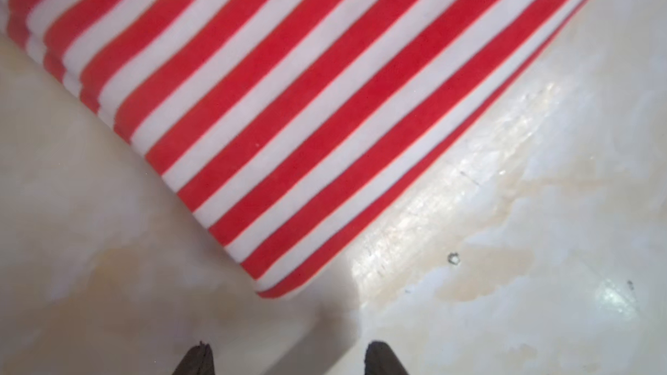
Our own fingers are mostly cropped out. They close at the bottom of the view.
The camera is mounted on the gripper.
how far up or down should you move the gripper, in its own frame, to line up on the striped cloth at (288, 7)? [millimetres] 81 millimetres up
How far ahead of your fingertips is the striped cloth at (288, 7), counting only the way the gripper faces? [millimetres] About 22 millimetres
